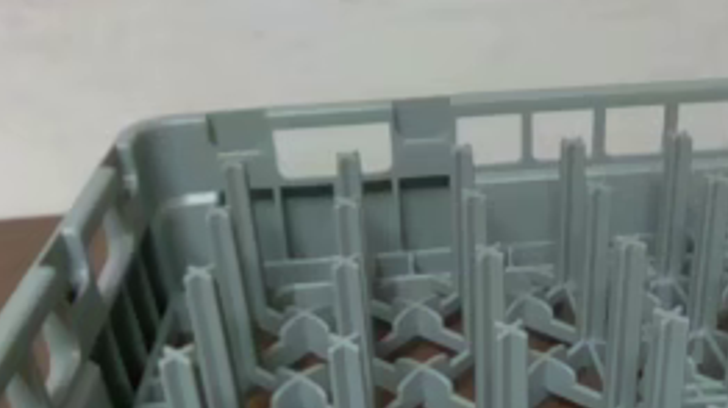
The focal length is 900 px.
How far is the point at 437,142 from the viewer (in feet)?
1.569

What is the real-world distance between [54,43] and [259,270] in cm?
22.4

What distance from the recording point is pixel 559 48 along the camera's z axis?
583 mm

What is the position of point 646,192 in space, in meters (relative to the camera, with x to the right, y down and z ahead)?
(0.154, -0.006, 0.480)

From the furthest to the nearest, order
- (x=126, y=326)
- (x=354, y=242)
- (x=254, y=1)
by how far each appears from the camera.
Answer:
(x=254, y=1), (x=354, y=242), (x=126, y=326)

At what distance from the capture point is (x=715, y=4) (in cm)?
57.3

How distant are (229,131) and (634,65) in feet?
0.897

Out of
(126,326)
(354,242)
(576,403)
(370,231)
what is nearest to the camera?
(576,403)

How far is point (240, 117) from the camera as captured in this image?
1.568ft

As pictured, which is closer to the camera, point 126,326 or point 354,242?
point 126,326

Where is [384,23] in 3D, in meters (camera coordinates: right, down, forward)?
(0.015, -0.111, 0.577)

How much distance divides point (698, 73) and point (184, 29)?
0.330m

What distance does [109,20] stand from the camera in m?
0.576

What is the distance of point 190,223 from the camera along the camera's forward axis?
0.491m

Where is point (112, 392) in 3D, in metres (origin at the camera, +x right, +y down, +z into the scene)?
(-0.102, 0.078, 0.375)

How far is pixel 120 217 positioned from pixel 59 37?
20.1 cm

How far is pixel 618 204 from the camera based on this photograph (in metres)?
0.485

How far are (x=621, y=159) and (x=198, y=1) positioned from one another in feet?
0.890

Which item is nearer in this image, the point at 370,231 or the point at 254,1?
the point at 370,231

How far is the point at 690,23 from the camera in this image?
1.894 ft

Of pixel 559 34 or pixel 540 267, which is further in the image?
pixel 559 34

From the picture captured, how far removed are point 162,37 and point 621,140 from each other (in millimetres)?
284

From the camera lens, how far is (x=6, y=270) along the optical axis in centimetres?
55.8
